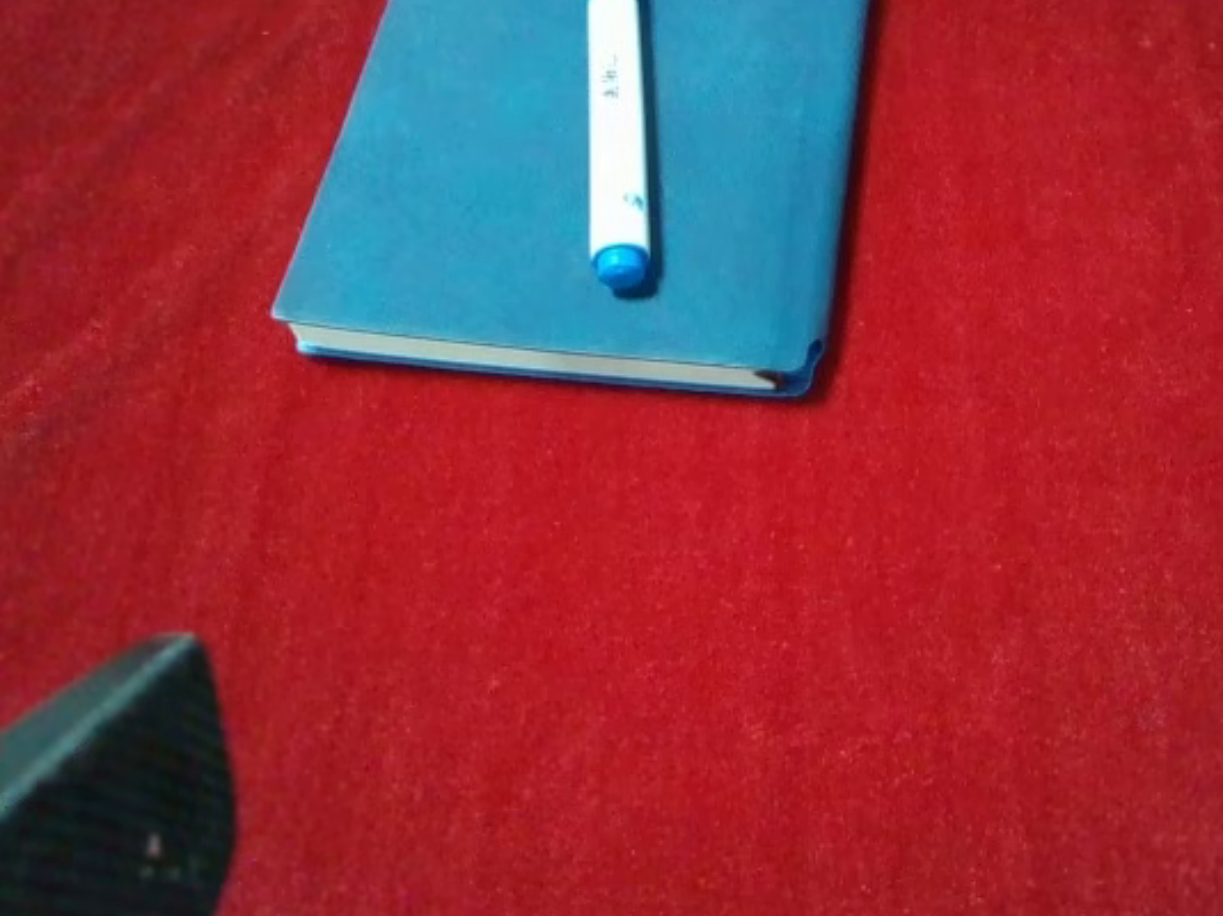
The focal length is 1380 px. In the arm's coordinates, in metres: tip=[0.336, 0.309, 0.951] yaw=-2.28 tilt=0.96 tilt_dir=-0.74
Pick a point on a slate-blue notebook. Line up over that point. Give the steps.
Slate-blue notebook: pixel (440, 255)
Going straight down, the gripper lands: below the picture
Offset right in the picture ≈ -0.080 m
Offset up in the picture ≈ 0.198 m
Picture right, in the arm's axes = (cos(yaw), sin(yaw)) = (cos(-2.28), sin(-2.28)) = (-0.651, -0.759)
Picture up, in the arm's axes = (-sin(yaw), cos(yaw)) = (0.759, -0.651)
Move = offset right × picture right + offset up × picture up = -0.080 × (-0.651, -0.759) + 0.198 × (0.759, -0.651) = (0.202, -0.068) m
Goal = tip + move = (0.336, 0.309) + (0.202, -0.068) = (0.538, 0.241) m
Distance to move = √(0.202² + (-0.068)²) = 0.213 m
Lined up already (within 0.02 m)? 0.213 ≥ 0.02, so no
